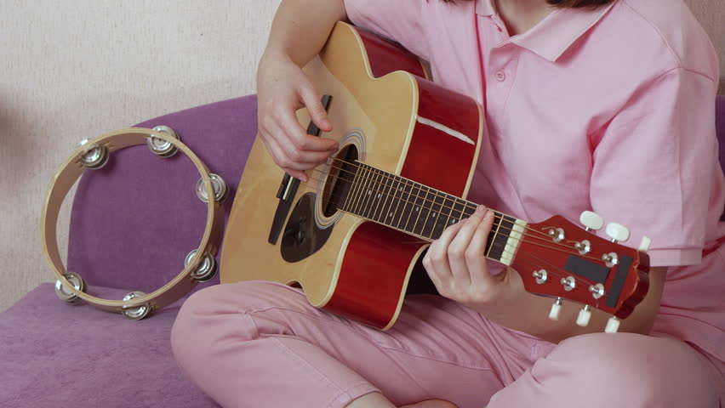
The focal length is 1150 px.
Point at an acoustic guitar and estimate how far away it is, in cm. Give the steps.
Position in the image: (403, 199)
Edges: (250, 155), (645, 274)
Span in the image = √((645 - 250)² + (274 - 155)²) = 413 px
Real span ≈ 80.0 cm
Depth = focal length × real span / span in the image = 1150 × 80.0 / 413 = 222.8 cm
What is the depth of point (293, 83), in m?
2.470
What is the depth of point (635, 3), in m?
2.041
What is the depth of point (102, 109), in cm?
316.6
